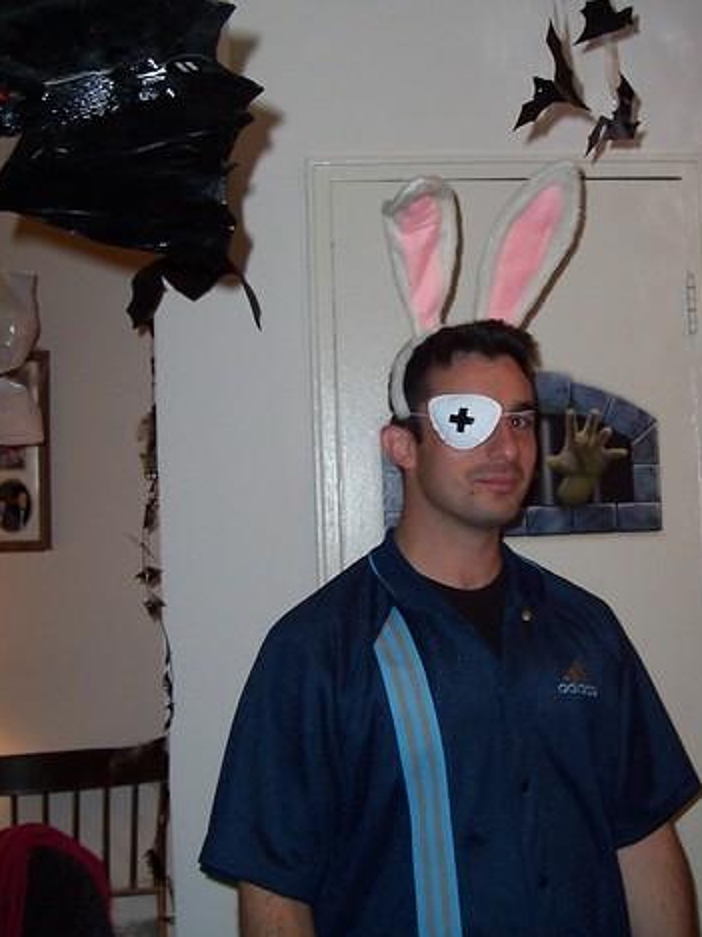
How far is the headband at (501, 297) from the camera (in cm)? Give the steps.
Edges: (407, 183), (407, 415)
Real size ≈ 28.4 cm
Size in the image = 415 - 183 = 232 px
Focal length ≈ 1370 px
Distance from the camera = focal length · real size / size in the image = 1370 · 28.4 / 232 = 167.7 cm
